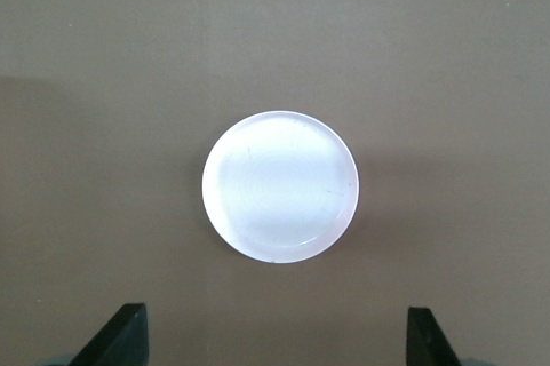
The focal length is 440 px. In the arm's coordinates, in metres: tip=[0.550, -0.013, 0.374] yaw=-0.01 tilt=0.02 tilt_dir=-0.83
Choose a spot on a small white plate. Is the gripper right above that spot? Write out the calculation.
Small white plate: at (280, 176)
Going straight down, the gripper lands at: (293, 164)
Gap right in the picture ≈ -0.016 m
Gap up in the picture ≈ -0.014 m
Picture right, in the arm's axes = (cos(yaw), sin(yaw)) = (cos(-0.01), sin(-0.01)) = (1.000, -0.010)
Picture up, in the arm's axes = (-sin(yaw), cos(yaw)) = (0.010, 1.000)
Move = gap right * picture right + gap up * picture up = -0.016 * (1.000, -0.010) + (-0.014) * (0.010, 1.000) = (-0.016, -0.014) m
Target = tip + move = (0.550, -0.013) + (-0.016, -0.014) = (0.534, -0.027) m
Length of the move = sqrt((-0.016)^2 + (-0.014)^2) = 0.021 m
Lined up (within 0.02 m)? 0.021 >= 0.02, so no
